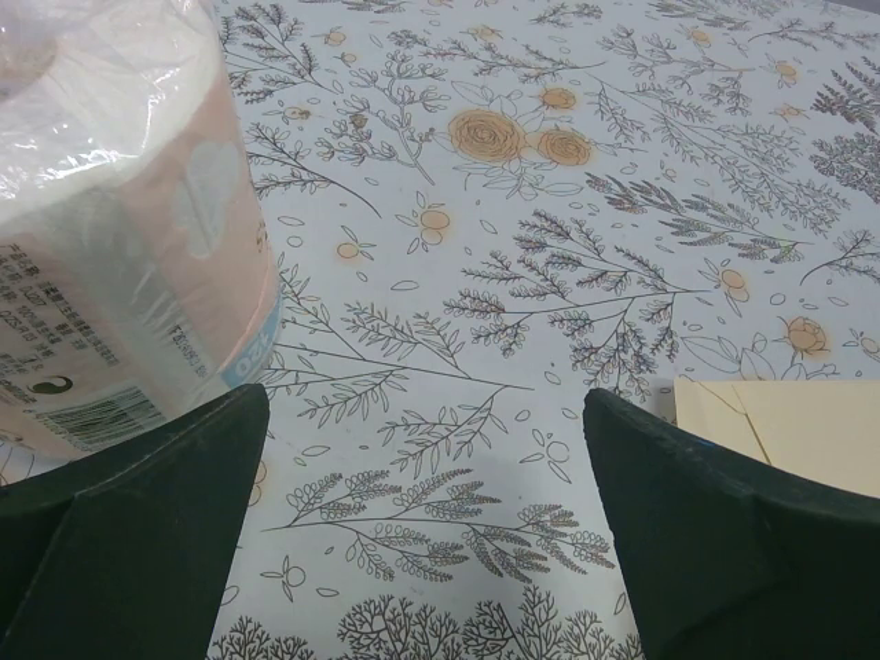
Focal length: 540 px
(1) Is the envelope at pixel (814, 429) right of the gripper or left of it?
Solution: right
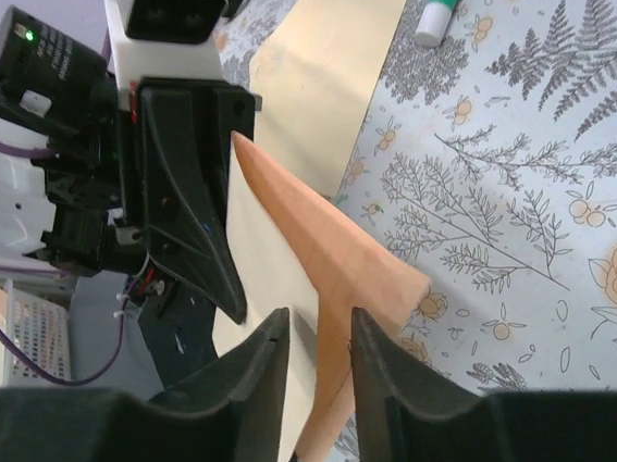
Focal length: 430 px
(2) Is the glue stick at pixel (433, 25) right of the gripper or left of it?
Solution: right
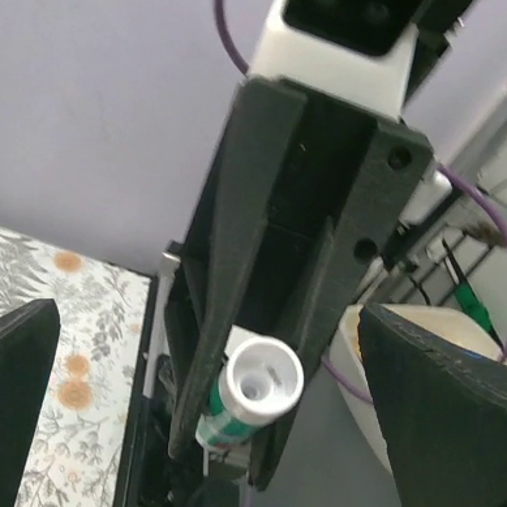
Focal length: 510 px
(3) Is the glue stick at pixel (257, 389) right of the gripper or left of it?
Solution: right
